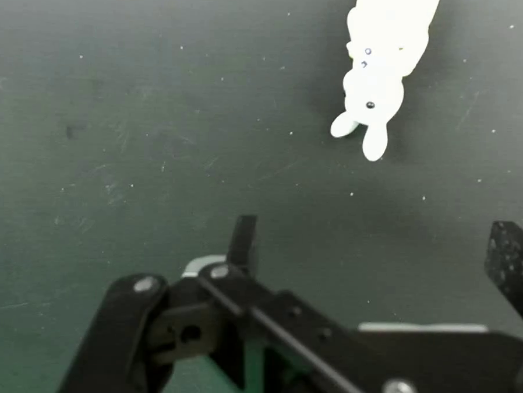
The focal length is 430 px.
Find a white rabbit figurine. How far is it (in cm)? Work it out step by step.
Location: (385, 44)
Edges: (347, 51), (413, 69)
Span in pixels = √((413 - 347)² + (69 - 51)²) = 68 px
Actual span ≈ 3.7 cm
Depth = focal length · actual span / span in pixels = 430 · 3.7 / 68 = 23.4 cm
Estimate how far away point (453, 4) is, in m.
0.229
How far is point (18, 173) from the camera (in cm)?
31.1
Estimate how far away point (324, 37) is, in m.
0.244
